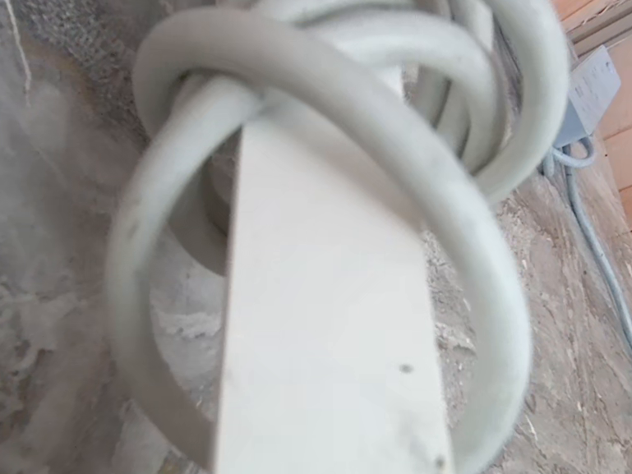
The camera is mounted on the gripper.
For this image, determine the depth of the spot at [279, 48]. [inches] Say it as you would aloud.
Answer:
Three inches.
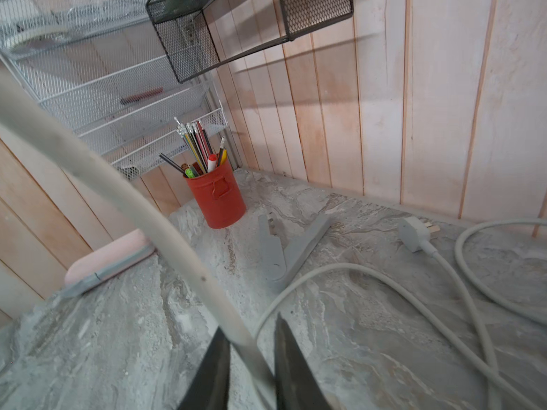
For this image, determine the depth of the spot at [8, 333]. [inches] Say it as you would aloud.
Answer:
Sixteen inches.
